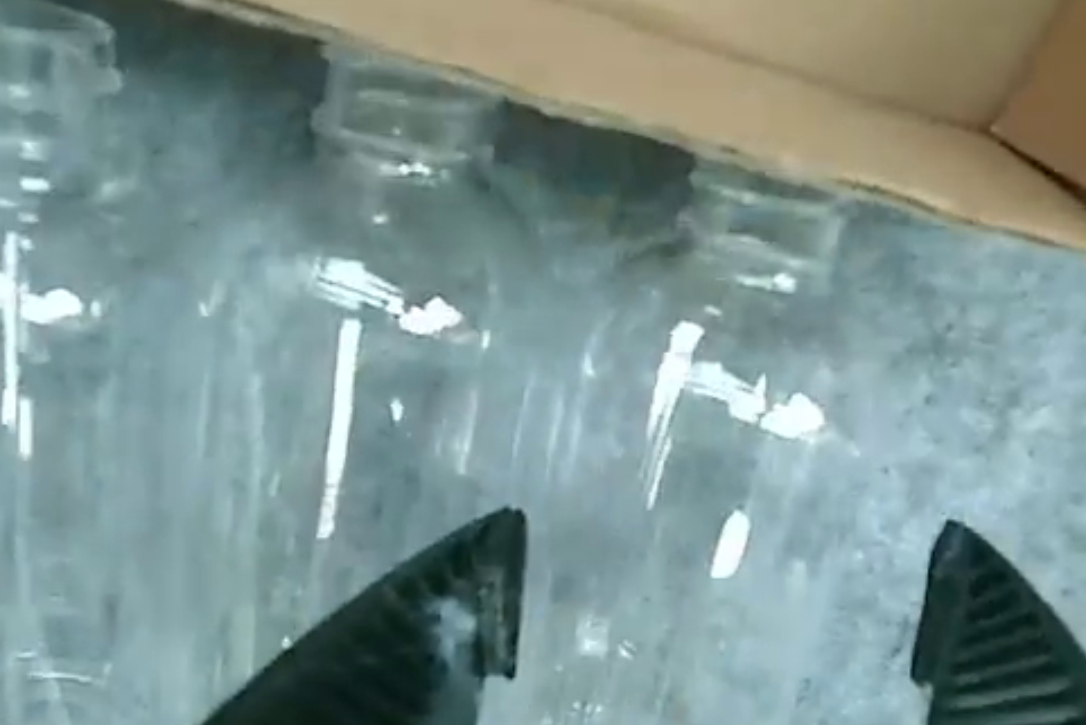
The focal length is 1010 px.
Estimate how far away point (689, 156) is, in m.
0.131
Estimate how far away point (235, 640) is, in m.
0.166
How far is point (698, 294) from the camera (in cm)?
13.9
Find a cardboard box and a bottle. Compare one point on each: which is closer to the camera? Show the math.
Cardboard box: pixel (1008, 19), depth: about 12.1 cm
Bottle: pixel (707, 470), depth: about 15.0 cm
Comparison: 12.1 < 15.0
Answer: cardboard box
